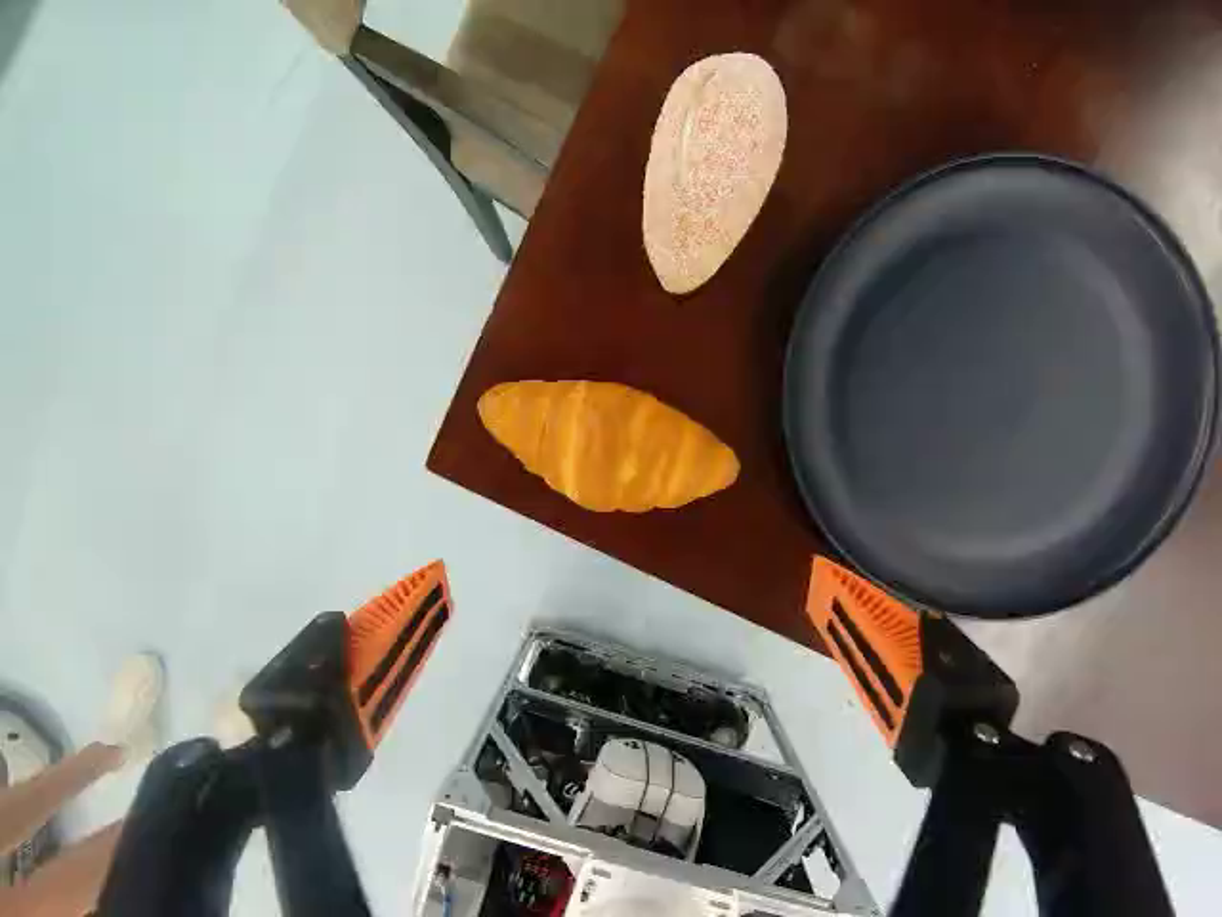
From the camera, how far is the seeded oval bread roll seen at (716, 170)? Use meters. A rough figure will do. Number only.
0.20
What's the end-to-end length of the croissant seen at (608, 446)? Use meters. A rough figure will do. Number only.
0.12
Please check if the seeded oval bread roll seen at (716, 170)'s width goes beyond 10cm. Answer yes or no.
No
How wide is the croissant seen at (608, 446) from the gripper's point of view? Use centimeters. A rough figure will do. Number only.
7
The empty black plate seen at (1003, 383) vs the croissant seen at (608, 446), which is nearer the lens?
croissant
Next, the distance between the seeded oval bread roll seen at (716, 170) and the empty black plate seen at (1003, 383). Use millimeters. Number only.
203
